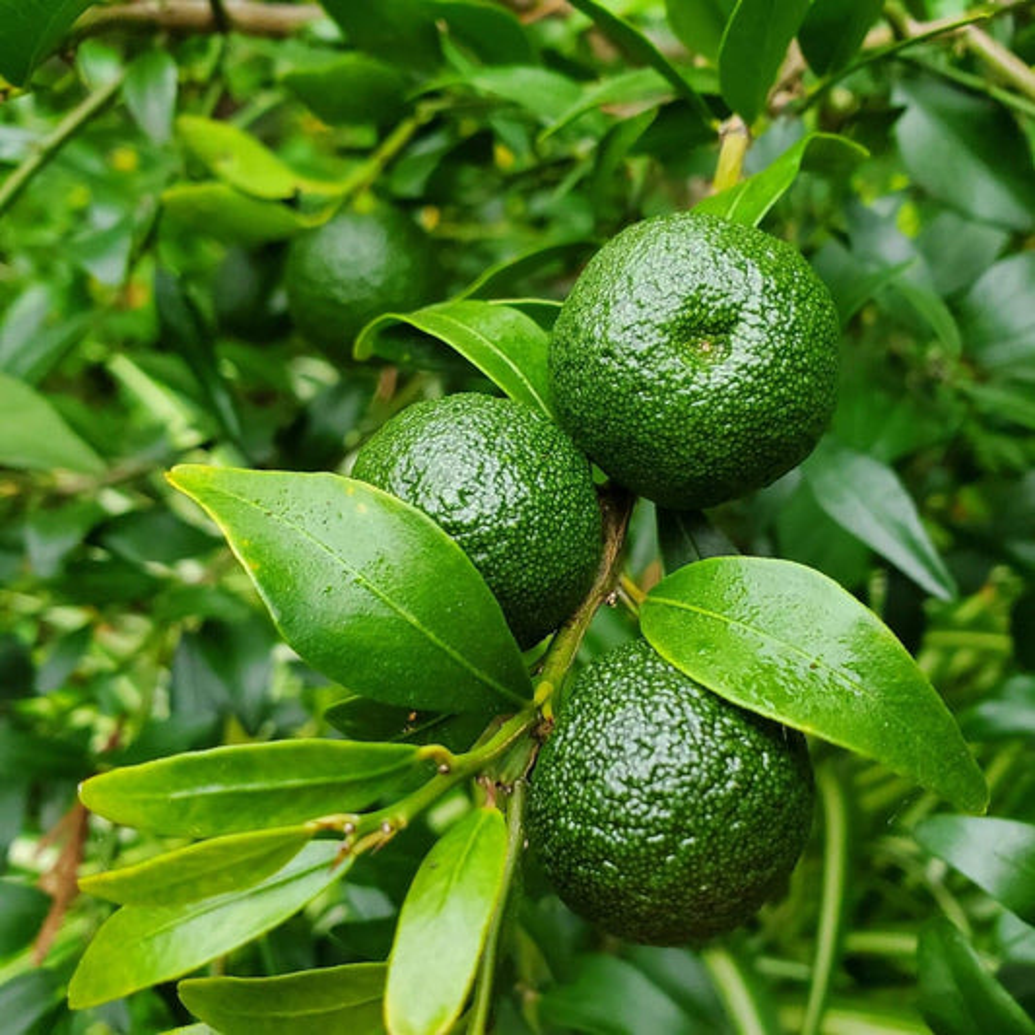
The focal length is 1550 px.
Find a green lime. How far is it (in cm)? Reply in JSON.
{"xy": [665, 801], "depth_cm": 21.2}
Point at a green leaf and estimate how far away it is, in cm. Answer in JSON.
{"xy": [364, 587], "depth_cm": 20.9}
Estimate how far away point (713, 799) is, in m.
0.213
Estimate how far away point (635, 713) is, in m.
0.217
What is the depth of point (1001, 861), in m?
0.253
